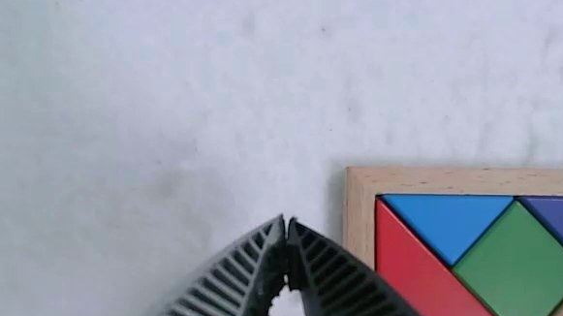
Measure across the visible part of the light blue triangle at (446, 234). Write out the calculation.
Real size ≈ 2.3 cm
Edge pixels: (446, 263), (447, 195)
Size in the image = sqrt((447 - 446)^2 + (263 - 195)^2) = 68 px
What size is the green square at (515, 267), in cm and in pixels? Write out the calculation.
Real size ≈ 3.3 cm
Edge pixels: (484, 236), (554, 306)
Size in the image = sqrt((554 - 484)^2 + (306 - 236)^2) = 99 px
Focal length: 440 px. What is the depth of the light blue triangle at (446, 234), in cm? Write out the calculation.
Distance = focal length * real size / size in the image = 440 * 2.3 / 68 = 14.9 cm
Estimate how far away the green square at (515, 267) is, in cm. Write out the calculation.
Distance = focal length * real size / size in the image = 440 * 3.3 / 99 = 14.7 cm
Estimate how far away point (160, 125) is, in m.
0.157
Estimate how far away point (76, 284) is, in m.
0.148
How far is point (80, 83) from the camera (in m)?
0.158
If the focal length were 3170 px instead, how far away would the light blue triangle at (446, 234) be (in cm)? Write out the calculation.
Distance = focal length * real size / size in the image = 3170 * 2.3 / 68 = 107.2 cm
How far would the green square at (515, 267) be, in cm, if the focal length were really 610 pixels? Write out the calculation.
Distance = focal length * real size / size in the image = 610 * 3.3 / 99 = 20.3 cm
